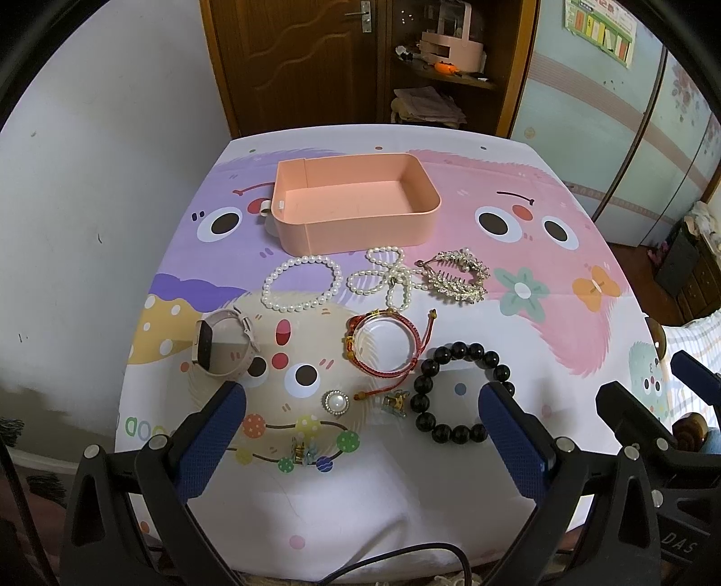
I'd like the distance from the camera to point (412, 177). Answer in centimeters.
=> I'd say 33.0 cm.
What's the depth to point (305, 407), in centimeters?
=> Point (305, 407) sits about 20.5 cm away.
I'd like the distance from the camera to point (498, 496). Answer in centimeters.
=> Estimated at 16.2 cm.
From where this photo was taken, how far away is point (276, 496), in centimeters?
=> Estimated at 16.7 cm.
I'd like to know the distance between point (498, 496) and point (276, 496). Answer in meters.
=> roughly 0.174 m
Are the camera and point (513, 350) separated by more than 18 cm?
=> Yep.
